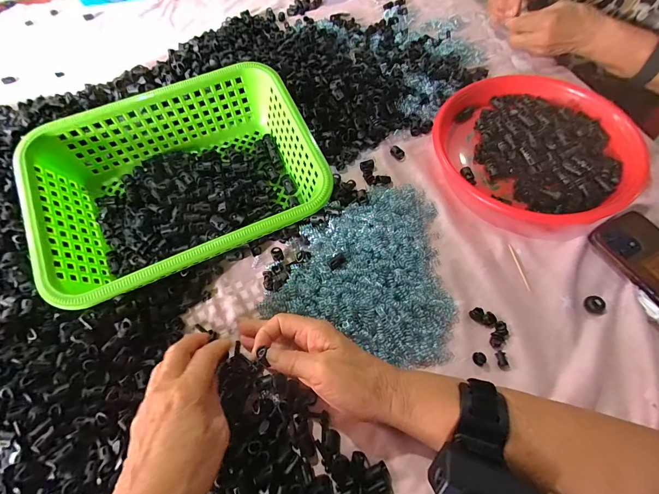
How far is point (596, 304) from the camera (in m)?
0.339
